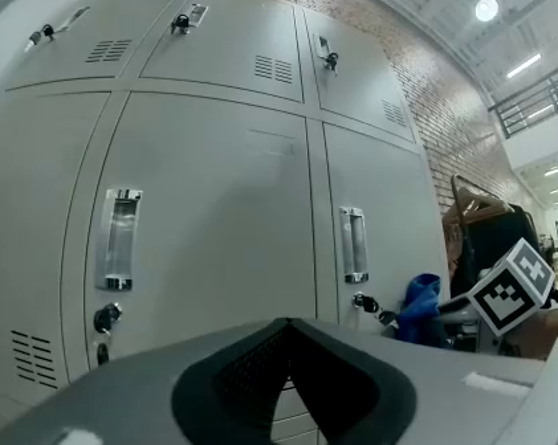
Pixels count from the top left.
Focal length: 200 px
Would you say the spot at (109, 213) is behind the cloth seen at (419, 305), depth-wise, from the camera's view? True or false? False.
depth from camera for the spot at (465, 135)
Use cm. 214.5 cm.
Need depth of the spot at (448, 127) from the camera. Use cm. 196.9 cm.
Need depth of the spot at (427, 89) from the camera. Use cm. 207.1 cm.
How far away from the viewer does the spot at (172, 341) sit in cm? 17.7 cm.
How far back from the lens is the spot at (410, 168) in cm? 36.0 cm.
